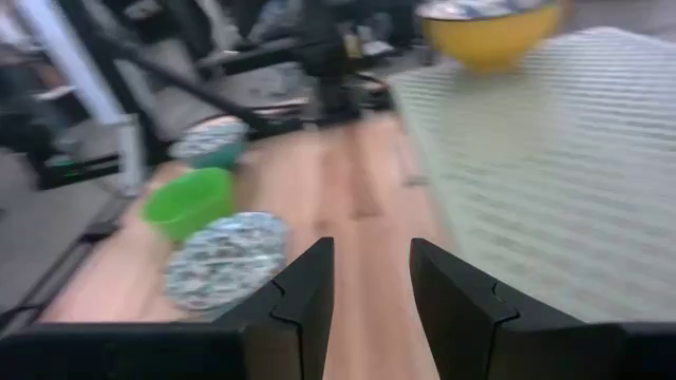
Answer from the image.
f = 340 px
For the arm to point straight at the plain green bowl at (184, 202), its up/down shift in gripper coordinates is 0.130 metres down.
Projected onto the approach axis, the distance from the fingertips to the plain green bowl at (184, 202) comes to 0.360 metres.
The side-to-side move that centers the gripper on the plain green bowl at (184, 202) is 0.233 metres left.
